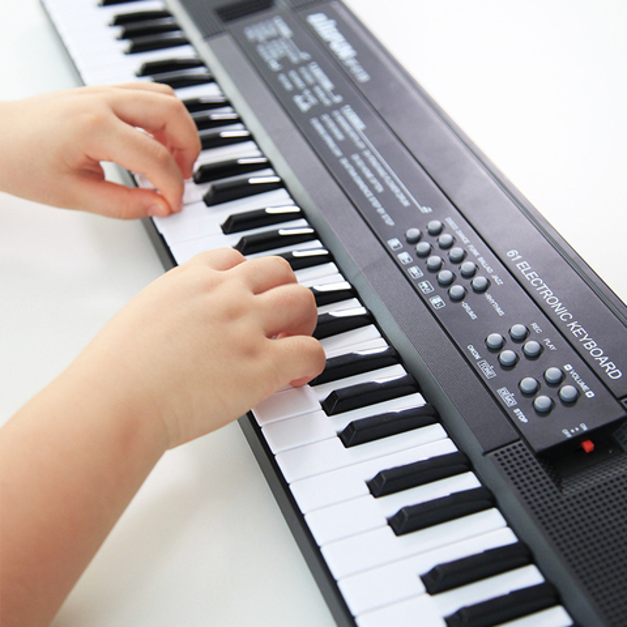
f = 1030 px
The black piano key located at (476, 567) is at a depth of 0.42 metres.
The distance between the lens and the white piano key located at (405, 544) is 0.43 metres.
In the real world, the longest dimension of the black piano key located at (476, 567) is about 0.05 metres.
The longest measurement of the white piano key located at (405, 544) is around 0.07 metres.
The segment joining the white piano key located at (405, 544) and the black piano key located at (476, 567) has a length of 0.03 metres.
